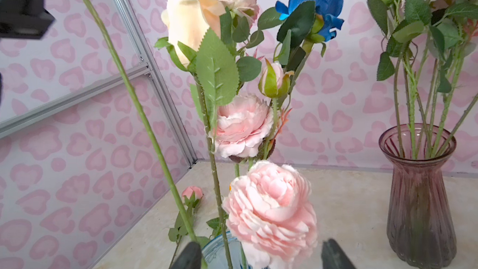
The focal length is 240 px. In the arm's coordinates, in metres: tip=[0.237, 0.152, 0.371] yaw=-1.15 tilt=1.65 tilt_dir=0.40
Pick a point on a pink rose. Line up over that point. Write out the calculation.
Pink rose: pixel (272, 221)
Spot straight below the gripper: below the picture
Gap right in the picture ≈ -0.004 m
Gap up in the picture ≈ 0.063 m
Picture right, in the arm's axes = (cos(yaw), sin(yaw)) = (cos(-1.15), sin(-1.15)) = (0.408, -0.913)
Picture up, in the arm's axes = (-sin(yaw), cos(yaw)) = (0.913, 0.408)
Move = gap right × picture right + gap up × picture up = -0.004 × (0.408, -0.913) + 0.063 × (0.913, 0.408) = (0.056, 0.029) m
New position = tip + move = (0.237, 0.152) + (0.056, 0.029) = (0.293, 0.181) m
Length of the move = √(0.056² + 0.029²) = 0.063 m
Lined up already (within 0.02 m)? 0.063 ≥ 0.02, so no
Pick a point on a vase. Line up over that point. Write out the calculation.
Vase: pixel (421, 236)
Spot straight below the gripper: below the picture
Gap right in the picture ≈ 0.180 m
Gap up in the picture ≈ 0.219 m
Picture right, in the arm's axes = (cos(yaw), sin(yaw)) = (cos(-1.15), sin(-1.15)) = (0.408, -0.913)
Picture up, in the arm's axes = (-sin(yaw), cos(yaw)) = (0.913, 0.408)
Move = gap right × picture right + gap up × picture up = 0.180 × (0.408, -0.913) + 0.219 × (0.913, 0.408) = (0.273, -0.075) m
New position = tip + move = (0.237, 0.152) + (0.273, -0.075) = (0.510, 0.077) m
Length of the move = √(0.273² + (-0.075)²) = 0.283 m
Lined up already (within 0.02 m)? 0.283 ≥ 0.02, so no
